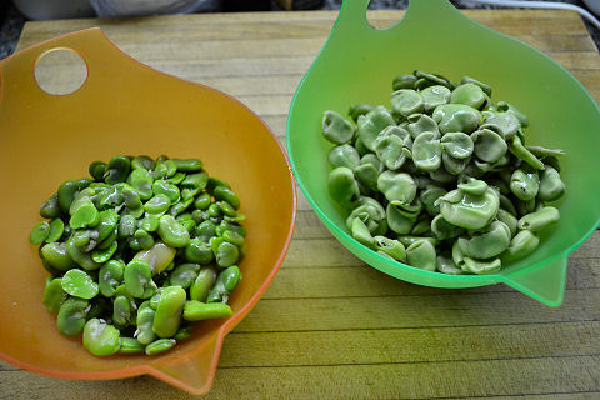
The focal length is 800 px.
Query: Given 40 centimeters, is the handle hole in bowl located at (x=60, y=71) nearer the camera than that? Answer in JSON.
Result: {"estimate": false}
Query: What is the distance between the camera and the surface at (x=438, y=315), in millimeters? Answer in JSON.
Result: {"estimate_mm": 387}
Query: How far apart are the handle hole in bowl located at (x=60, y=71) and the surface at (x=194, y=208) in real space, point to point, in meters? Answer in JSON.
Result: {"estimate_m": 0.160}
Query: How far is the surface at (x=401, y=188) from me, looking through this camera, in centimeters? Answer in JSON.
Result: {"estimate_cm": 36.9}
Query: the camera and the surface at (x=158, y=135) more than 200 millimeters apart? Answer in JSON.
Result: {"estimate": true}
